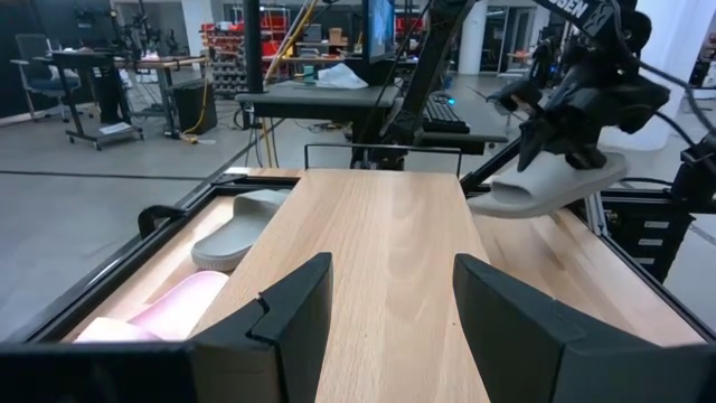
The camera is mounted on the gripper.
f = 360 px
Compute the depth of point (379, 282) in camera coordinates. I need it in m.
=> approximately 0.267 m
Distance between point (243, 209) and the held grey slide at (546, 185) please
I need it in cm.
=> approximately 47.3 cm
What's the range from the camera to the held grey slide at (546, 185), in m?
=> approximately 0.505 m
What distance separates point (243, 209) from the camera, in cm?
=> approximately 61.2 cm
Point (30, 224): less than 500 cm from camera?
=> yep
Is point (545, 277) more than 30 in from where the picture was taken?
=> nope
